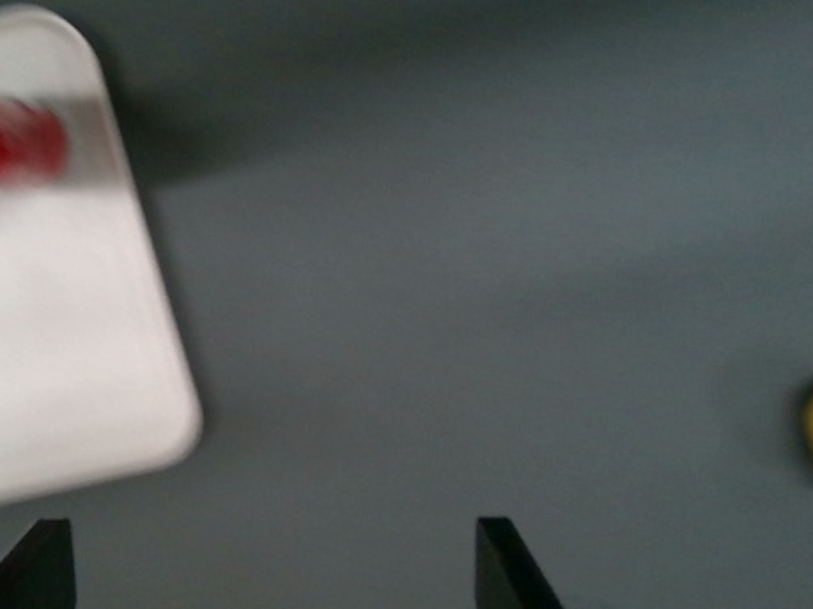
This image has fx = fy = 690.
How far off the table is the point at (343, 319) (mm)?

It's 0 mm up.

